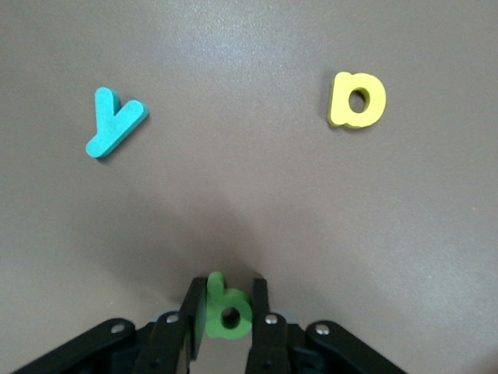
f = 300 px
**2 inches wide hole, the yellow letter pass or not
(Y/N)**
Y.

